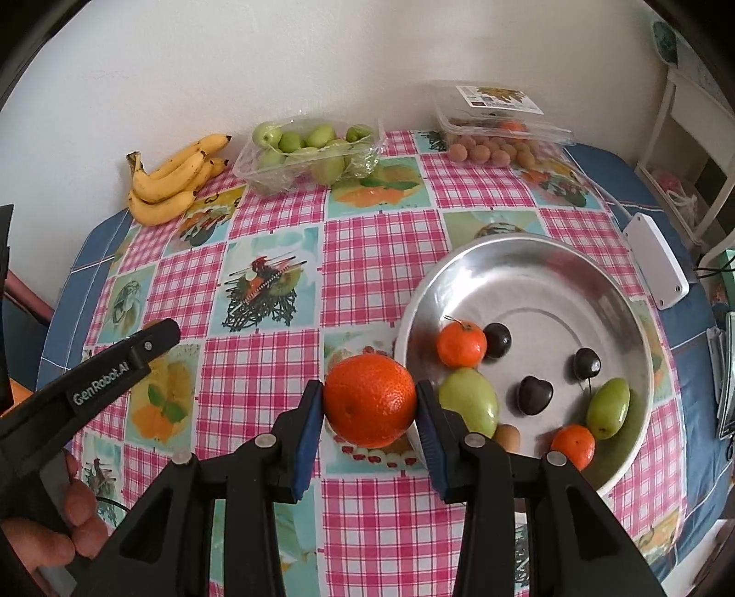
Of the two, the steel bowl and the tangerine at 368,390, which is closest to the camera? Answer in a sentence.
Between the steel bowl and the tangerine at 368,390, the one more in the foreground is the tangerine.
